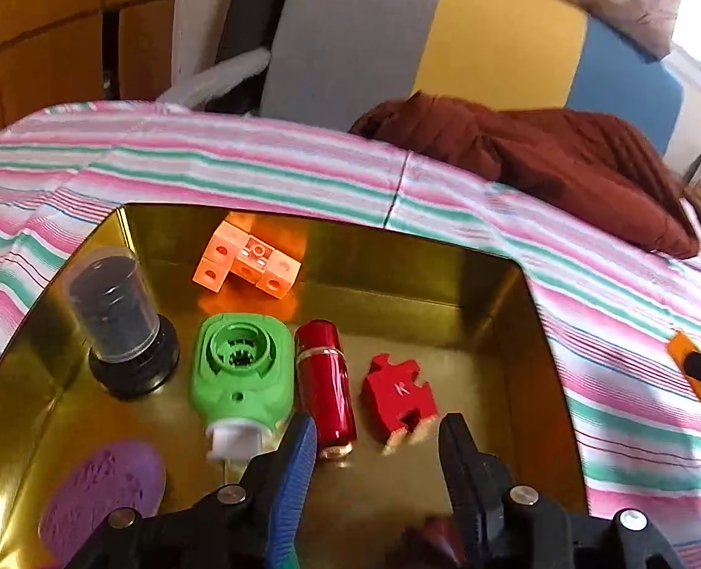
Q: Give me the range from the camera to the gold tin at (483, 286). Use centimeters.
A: The gold tin at (483, 286) sits about 24.7 centimeters away.
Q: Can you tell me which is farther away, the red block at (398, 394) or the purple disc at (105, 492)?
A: That would be the red block.
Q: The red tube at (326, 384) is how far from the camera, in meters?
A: I'd estimate 0.184 meters.
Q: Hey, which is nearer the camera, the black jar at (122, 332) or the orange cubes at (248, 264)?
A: The black jar, it seems.
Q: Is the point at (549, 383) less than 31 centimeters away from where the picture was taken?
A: yes
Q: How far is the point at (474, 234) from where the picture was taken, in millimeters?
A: Approximately 336 millimeters.
